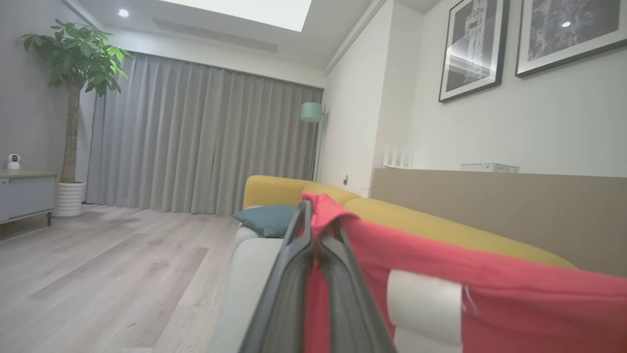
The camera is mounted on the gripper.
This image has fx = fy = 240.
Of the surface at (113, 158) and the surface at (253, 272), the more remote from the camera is the surface at (113, 158).
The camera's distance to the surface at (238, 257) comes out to 1.18 metres.
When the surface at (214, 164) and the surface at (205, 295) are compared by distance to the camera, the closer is the surface at (205, 295).
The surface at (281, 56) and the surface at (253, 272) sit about 3.32 metres from each other.
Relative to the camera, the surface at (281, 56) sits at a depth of 3.42 metres.
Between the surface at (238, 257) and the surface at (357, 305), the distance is 1.23 metres.
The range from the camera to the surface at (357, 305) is 0.06 metres.
